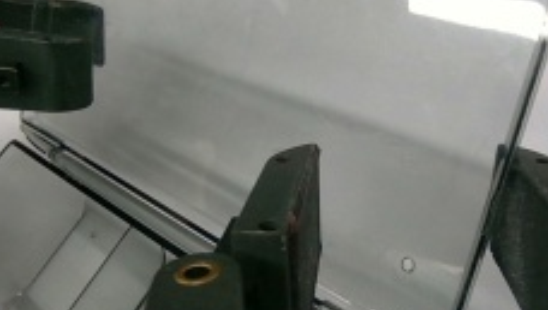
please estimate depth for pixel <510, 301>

0.136 m

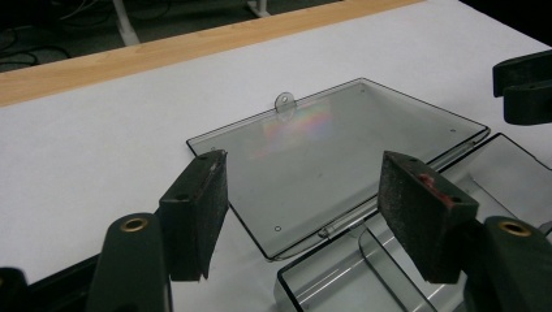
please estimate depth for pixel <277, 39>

0.318 m

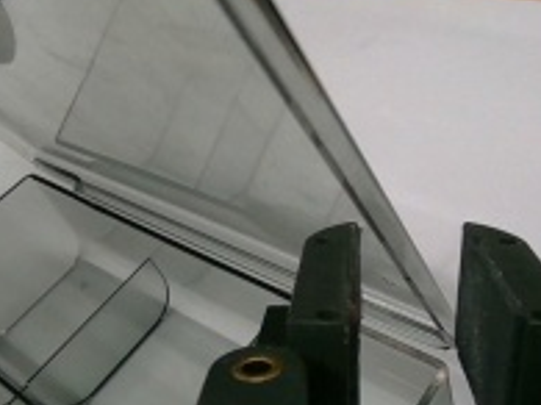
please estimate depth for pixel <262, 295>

0.174 m

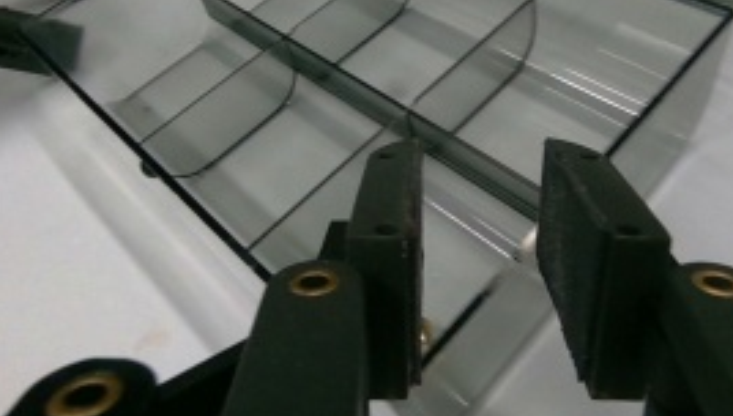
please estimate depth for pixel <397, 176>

0.091 m

